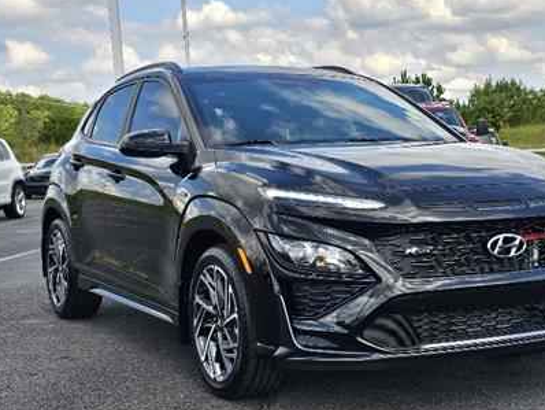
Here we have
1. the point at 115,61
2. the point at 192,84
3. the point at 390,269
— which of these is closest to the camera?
the point at 390,269

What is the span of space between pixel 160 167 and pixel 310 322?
1.63m

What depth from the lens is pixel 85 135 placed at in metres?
7.46

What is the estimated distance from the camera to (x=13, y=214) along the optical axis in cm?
2159

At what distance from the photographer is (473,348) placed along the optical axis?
14.8 feet

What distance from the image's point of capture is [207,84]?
601 centimetres

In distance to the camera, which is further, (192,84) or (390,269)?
(192,84)

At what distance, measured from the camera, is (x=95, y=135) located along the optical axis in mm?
7249

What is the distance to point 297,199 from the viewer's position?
4593 mm

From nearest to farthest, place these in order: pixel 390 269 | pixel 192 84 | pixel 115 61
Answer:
pixel 390 269 → pixel 192 84 → pixel 115 61

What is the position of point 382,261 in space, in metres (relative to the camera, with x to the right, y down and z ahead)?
(0.47, 0.24, 4.42)

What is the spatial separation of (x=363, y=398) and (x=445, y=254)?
3.01 feet

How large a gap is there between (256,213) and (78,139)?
3127 mm

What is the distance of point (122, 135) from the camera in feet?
21.9

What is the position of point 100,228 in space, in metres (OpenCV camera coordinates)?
(-1.09, 0.15, 6.71)

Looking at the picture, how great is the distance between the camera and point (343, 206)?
449 cm

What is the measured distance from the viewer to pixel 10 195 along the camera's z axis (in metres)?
21.3

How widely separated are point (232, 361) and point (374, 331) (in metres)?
0.87

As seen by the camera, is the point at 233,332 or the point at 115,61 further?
the point at 115,61

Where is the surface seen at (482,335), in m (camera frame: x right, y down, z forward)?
(0.93, 0.58, 4.55)

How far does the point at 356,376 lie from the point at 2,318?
3494 millimetres

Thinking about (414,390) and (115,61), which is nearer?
(414,390)

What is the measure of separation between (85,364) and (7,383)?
546mm
